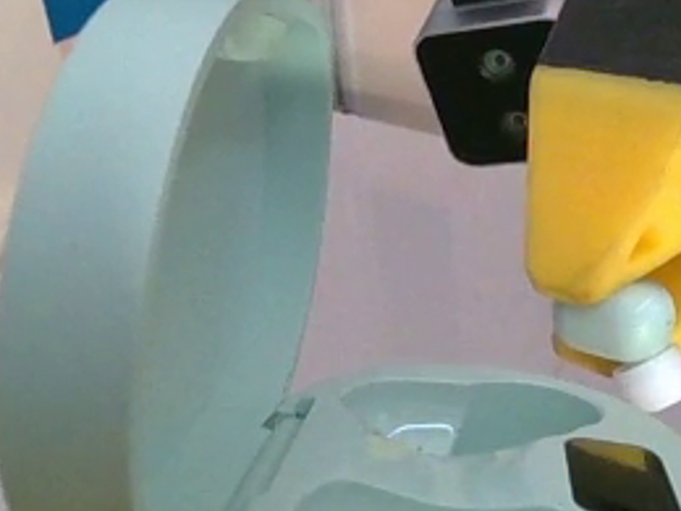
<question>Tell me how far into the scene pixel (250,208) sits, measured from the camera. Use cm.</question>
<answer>Its depth is about 9.5 cm.</answer>
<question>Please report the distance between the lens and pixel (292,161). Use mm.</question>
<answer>98 mm or so.</answer>
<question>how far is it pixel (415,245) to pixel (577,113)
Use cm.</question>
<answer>It comes to 55.4 cm.</answer>
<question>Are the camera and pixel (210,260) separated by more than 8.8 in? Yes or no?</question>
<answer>no</answer>
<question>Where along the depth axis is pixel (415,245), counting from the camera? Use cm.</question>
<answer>The camera is 71.7 cm from pixel (415,245).</answer>
